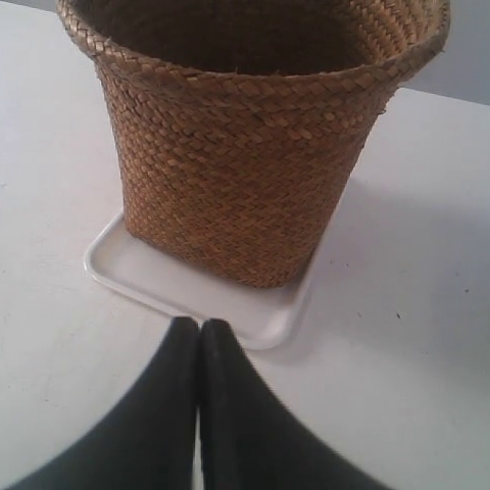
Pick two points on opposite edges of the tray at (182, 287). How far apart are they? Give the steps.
Real size: about 19.8 cm
Opposite edges: (84, 267), (306, 300)
Size in the image = sqrt((306 - 84)^2 + (300 - 267)^2) = 224 px
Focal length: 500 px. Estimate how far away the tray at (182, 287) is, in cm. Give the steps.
Distance from the camera = focal length * real size / size in the image = 500 * 19.8 / 224 = 44.2 cm
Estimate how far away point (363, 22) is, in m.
0.397
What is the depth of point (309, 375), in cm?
38.6
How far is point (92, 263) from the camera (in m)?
0.457
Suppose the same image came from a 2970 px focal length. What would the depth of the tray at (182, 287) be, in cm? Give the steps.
Distance from the camera = focal length * real size / size in the image = 2970 * 19.8 / 224 = 262.5 cm
